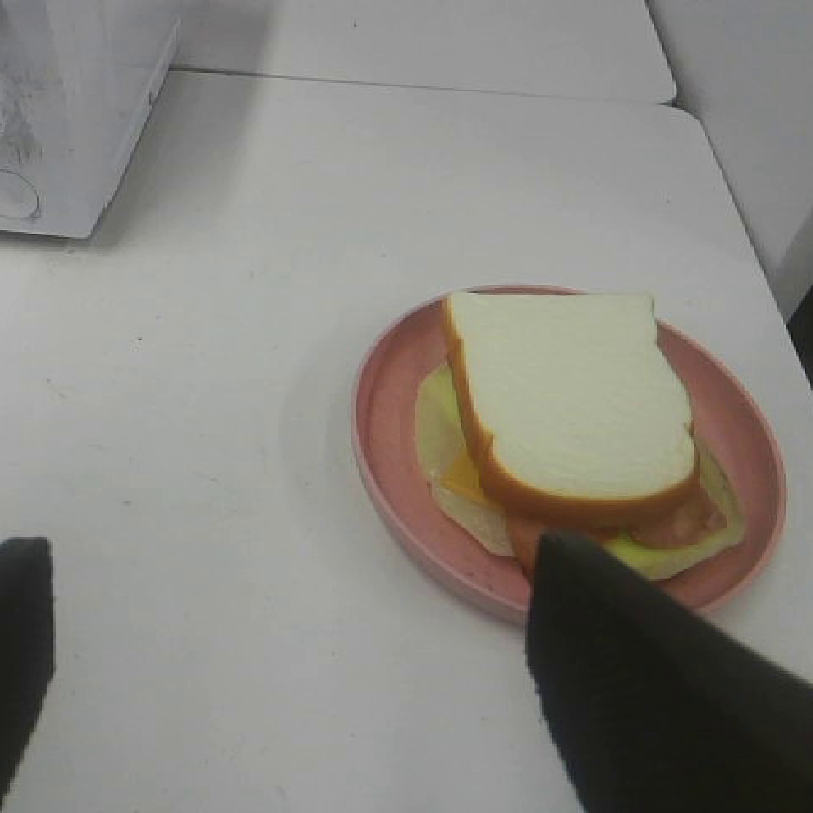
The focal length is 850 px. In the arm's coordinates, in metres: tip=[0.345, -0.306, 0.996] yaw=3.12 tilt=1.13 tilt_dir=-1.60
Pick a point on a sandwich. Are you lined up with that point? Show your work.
Sandwich: pixel (571, 409)
Spot straight below the gripper: below the picture
Gap right in the picture ≈ 0.140 m
Gap up in the picture ≈ 0.200 m
Picture right, in the arm's axes = (cos(yaw), sin(yaw)) = (cos(3.12), sin(3.12)) = (-1.000, 0.022)
Picture up, in the arm's axes = (-sin(yaw), cos(yaw)) = (-0.022, -1.000)
Move = gap right × picture right + gap up × picture up = 0.140 × (-1.000, 0.022) + 0.200 × (-0.022, -1.000) = (-0.144, -0.197) m
Goal = tip + move = (0.345, -0.306) + (-0.144, -0.197) = (0.201, -0.503) m
Distance to move = √((-0.144)² + (-0.197)²) = 0.244 m
Lined up (within 0.02 m)? 0.244 ≥ 0.02, so no
